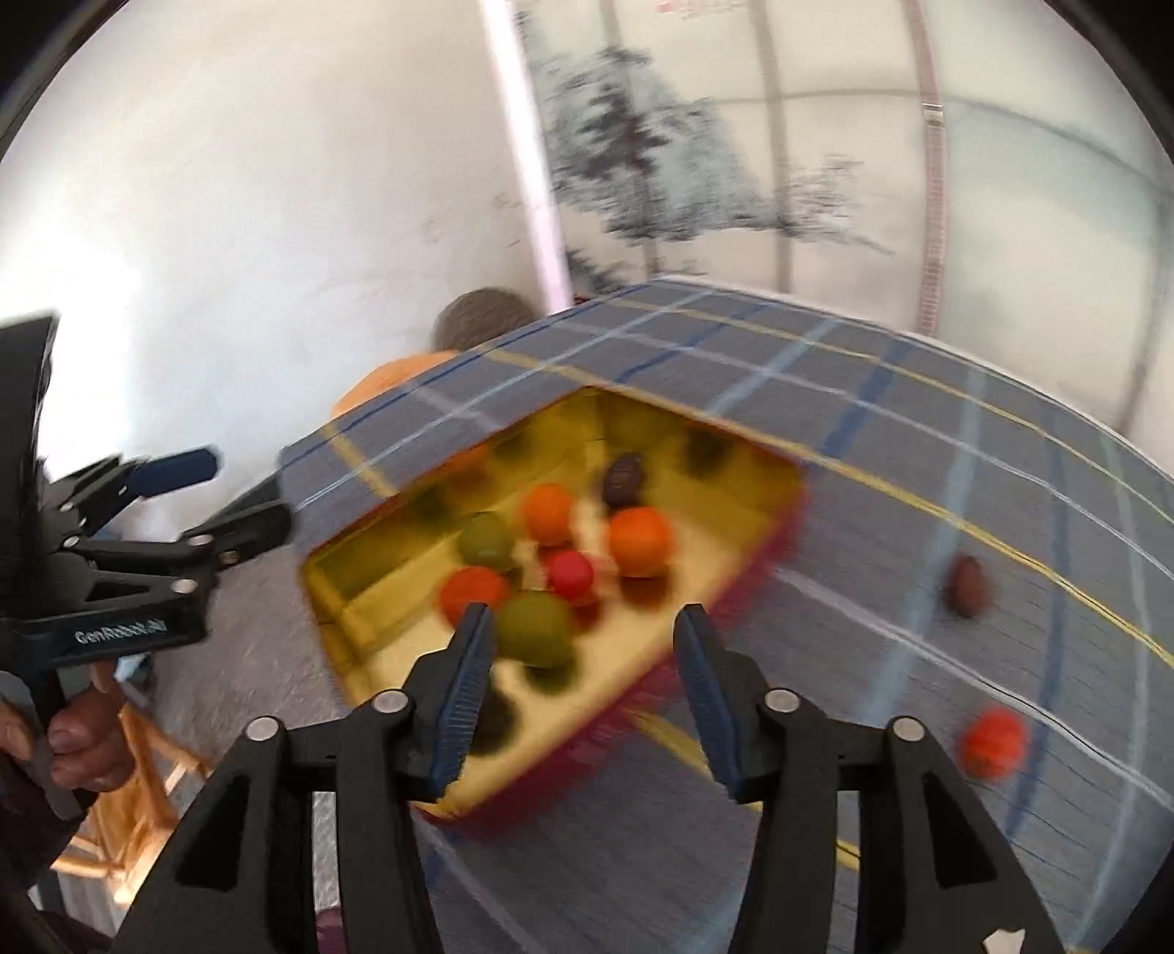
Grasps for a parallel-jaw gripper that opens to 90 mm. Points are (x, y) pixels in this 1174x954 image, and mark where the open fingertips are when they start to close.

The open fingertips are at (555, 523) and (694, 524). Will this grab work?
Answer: No

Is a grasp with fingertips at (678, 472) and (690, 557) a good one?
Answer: No

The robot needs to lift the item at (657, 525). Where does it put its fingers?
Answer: [[587, 564], [696, 554]]

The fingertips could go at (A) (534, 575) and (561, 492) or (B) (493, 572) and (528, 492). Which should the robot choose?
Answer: A

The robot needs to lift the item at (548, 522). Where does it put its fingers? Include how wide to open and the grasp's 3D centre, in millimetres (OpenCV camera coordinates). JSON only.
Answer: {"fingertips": [[508, 542], [595, 518]], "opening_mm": 54, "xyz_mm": [-19, 18, 268]}

